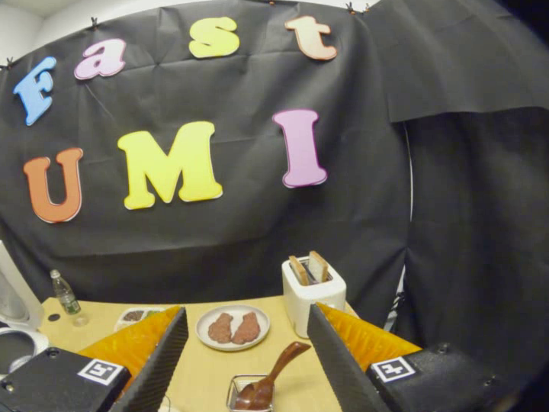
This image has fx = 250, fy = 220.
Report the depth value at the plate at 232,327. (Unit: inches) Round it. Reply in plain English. The plate at 232,327 appears at a camera distance of 23 in.
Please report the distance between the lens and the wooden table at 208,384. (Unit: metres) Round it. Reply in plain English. The z-distance from the camera to the wooden table at 208,384 is 0.37 m.
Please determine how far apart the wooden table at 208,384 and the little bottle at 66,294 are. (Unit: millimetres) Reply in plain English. The actual distance between the wooden table at 208,384 and the little bottle at 66,294 is close to 511 mm.
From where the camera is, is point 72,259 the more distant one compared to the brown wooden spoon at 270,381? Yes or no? Yes
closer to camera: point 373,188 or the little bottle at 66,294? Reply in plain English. For point 373,188 versus the little bottle at 66,294, closer to the camera is the little bottle at 66,294.
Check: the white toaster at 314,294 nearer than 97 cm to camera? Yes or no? Yes
